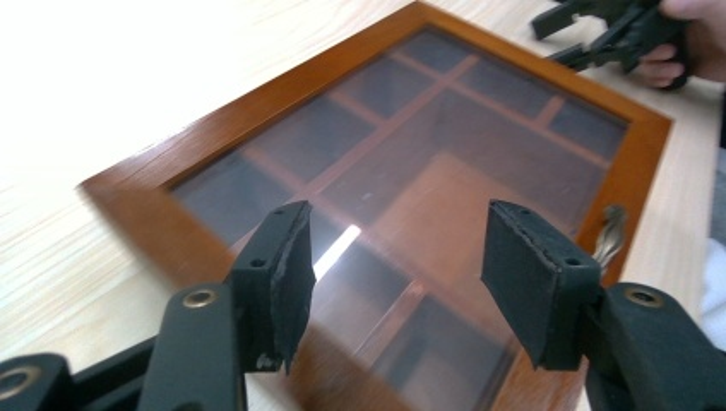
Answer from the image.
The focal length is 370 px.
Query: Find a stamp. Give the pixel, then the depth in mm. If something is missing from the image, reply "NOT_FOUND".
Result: NOT_FOUND
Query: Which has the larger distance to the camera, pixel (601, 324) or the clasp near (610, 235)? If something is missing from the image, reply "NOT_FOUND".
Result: clasp near (610, 235)
